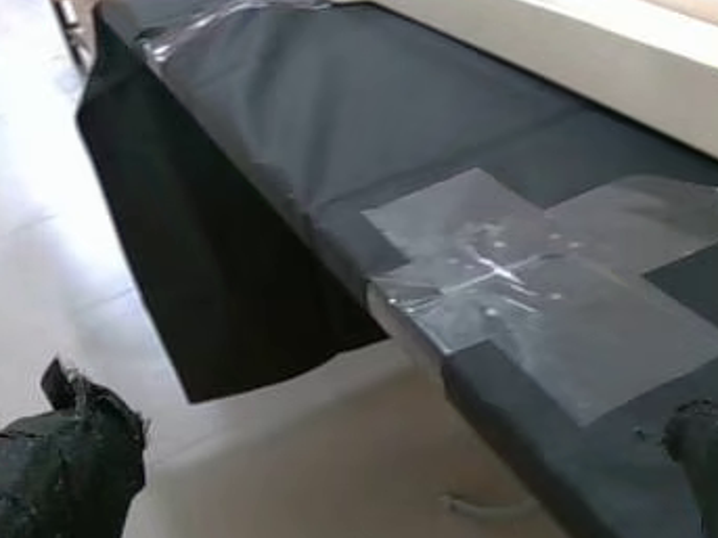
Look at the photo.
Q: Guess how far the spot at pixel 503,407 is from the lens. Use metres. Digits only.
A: 0.24
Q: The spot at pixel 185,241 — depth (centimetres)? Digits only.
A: 91
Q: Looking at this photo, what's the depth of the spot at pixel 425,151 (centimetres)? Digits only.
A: 38
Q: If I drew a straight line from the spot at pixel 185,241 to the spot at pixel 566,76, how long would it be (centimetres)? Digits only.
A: 58
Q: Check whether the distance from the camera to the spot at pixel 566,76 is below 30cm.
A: No
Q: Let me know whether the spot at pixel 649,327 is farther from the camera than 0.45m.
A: No
